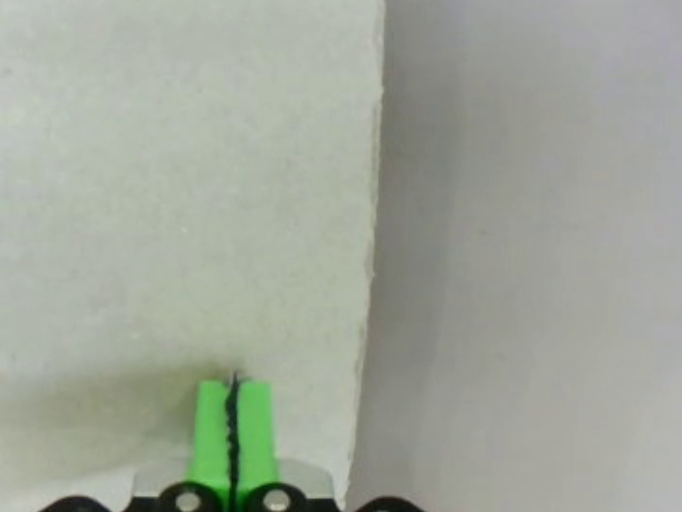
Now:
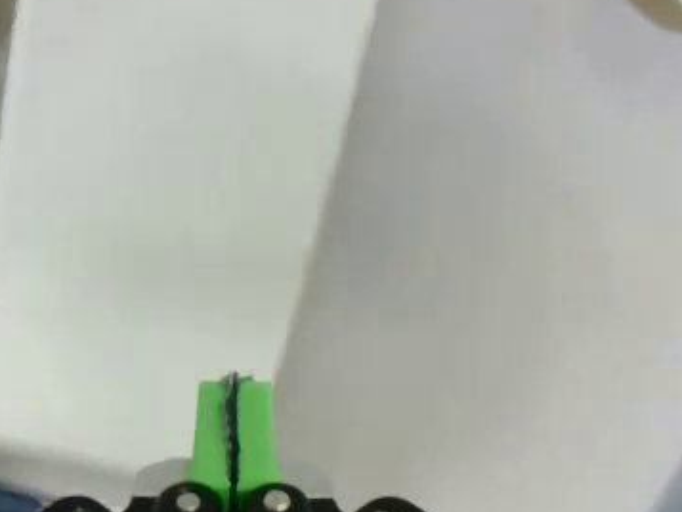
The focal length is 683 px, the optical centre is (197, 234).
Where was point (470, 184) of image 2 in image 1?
[638, 282]
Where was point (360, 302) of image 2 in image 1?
[491, 468]
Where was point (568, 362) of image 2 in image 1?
out of view
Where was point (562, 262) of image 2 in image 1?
out of view
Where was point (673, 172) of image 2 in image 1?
out of view
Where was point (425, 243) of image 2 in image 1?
[577, 376]
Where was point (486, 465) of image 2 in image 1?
out of view
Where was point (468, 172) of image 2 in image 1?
[635, 267]
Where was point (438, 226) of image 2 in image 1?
[595, 350]
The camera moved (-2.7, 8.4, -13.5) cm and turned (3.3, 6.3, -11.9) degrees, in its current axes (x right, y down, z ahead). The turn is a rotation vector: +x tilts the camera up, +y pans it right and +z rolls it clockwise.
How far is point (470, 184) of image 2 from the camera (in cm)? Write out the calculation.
In image 1: (638, 282)
Lens distortion: too large to triangulate
Depth ~ 34.9 cm
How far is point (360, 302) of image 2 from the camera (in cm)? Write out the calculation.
In image 1: (491, 468)
Lens distortion: too large to triangulate
Depth ~ 37.5 cm
